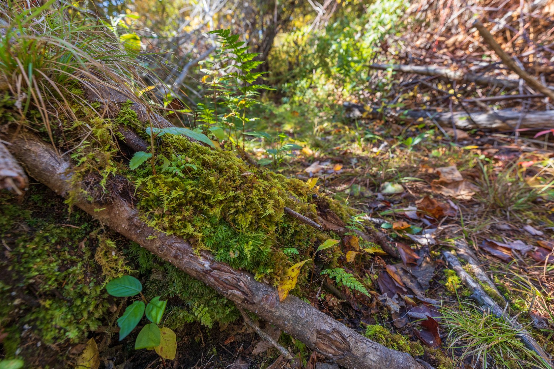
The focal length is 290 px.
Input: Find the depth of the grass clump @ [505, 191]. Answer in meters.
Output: 1.030m or so.
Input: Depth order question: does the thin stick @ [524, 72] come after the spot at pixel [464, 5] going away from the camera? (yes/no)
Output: no
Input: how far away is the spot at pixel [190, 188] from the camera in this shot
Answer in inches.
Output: Somewhere near 23.5in.
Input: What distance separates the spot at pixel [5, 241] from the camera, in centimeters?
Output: Maybe 48.7cm.
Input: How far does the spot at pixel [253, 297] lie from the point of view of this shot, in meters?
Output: Its depth is about 0.548m.
